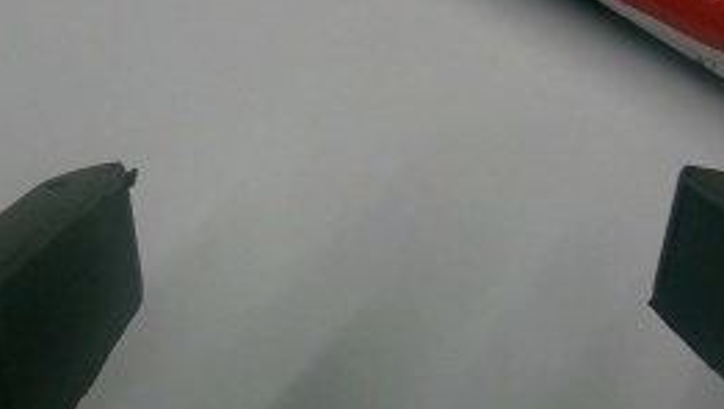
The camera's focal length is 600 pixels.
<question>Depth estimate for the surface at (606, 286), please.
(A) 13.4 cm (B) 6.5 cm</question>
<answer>(A) 13.4 cm</answer>
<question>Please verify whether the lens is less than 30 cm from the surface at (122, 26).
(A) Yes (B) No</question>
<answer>(A) Yes</answer>
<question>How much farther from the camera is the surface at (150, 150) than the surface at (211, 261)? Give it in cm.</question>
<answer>2.3 cm.</answer>
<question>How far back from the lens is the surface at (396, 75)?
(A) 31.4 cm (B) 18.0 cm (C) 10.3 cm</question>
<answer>(B) 18.0 cm</answer>
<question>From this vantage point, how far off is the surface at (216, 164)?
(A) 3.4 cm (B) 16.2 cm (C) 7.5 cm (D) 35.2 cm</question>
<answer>(B) 16.2 cm</answer>
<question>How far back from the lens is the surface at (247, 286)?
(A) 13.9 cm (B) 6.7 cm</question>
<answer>(A) 13.9 cm</answer>
